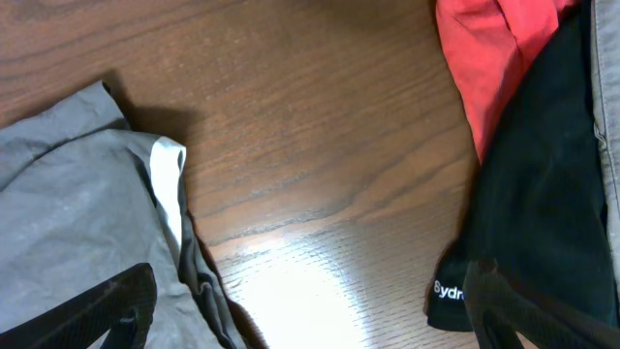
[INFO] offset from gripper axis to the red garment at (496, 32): 13.7 cm right / 7.0 cm up
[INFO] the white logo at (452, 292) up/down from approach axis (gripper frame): 12.1 cm down
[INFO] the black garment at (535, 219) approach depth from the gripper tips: 13.2 cm
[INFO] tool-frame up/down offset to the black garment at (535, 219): 6.0 cm down
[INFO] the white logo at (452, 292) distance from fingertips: 20.6 cm
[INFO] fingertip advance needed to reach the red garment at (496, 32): 17.8 cm
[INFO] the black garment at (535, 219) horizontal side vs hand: right
